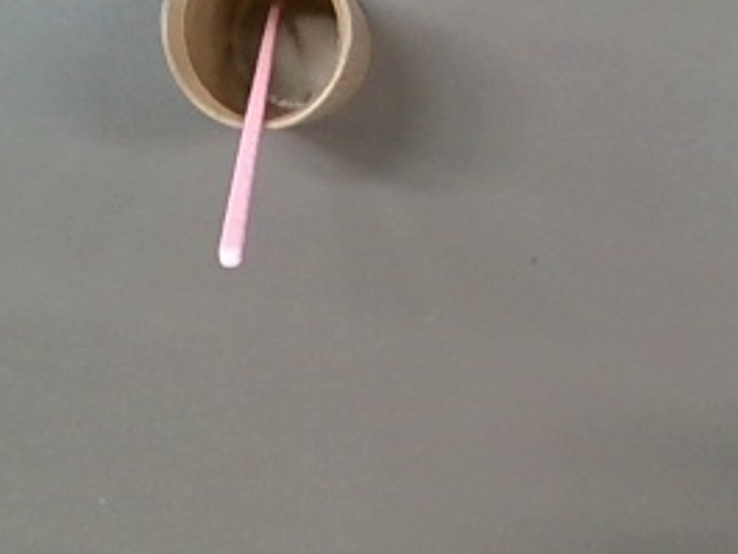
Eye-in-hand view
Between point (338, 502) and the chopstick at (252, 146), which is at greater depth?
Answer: point (338, 502)
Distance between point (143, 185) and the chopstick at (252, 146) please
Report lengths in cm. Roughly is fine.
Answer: around 15 centimetres
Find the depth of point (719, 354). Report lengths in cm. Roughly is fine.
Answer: around 58 centimetres
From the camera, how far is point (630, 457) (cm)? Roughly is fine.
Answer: around 59 centimetres
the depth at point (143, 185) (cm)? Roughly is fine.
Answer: around 59 centimetres
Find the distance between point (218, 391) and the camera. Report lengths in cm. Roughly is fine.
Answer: around 60 centimetres
